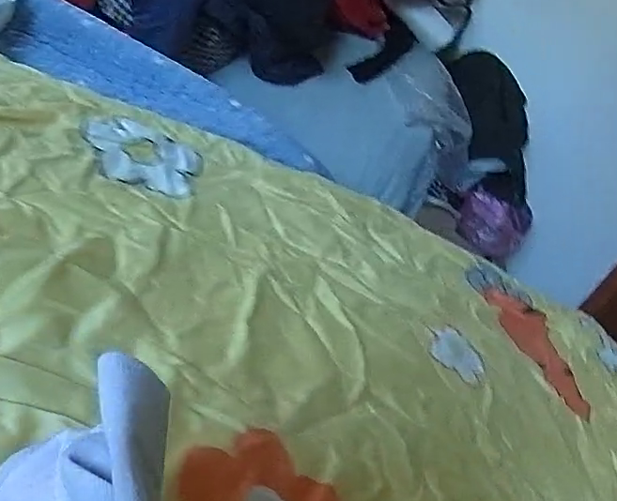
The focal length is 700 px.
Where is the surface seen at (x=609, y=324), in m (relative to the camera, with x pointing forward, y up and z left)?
(2.099, -0.192, -0.972)

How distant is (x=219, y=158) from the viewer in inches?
23.45

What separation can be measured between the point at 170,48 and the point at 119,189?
0.935m

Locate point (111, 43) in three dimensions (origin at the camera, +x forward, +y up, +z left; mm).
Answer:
(667, 212, 186)

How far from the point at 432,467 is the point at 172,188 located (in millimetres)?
270

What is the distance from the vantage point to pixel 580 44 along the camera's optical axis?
187.2 centimetres

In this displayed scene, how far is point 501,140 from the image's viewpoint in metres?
1.840

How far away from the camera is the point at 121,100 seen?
0.628 metres

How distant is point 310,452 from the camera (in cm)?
36.9

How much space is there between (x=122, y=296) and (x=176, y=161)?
0.192 metres

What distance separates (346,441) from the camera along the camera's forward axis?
1.294 feet

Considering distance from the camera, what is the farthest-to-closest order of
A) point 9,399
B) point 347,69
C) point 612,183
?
point 612,183
point 347,69
point 9,399

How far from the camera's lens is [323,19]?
1.460m

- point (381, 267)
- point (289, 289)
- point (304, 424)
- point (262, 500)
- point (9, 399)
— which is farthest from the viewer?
point (381, 267)

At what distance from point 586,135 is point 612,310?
0.539 m

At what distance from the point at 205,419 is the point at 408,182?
52.28 inches

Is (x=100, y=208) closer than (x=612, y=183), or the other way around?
(x=100, y=208)

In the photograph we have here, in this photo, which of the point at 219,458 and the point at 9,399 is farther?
the point at 219,458

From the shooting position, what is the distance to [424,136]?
5.266ft

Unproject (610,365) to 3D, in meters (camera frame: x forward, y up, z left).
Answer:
(0.761, -0.116, -0.359)

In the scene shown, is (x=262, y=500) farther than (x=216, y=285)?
No

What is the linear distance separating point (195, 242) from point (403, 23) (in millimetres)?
1334

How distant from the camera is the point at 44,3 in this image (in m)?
0.678
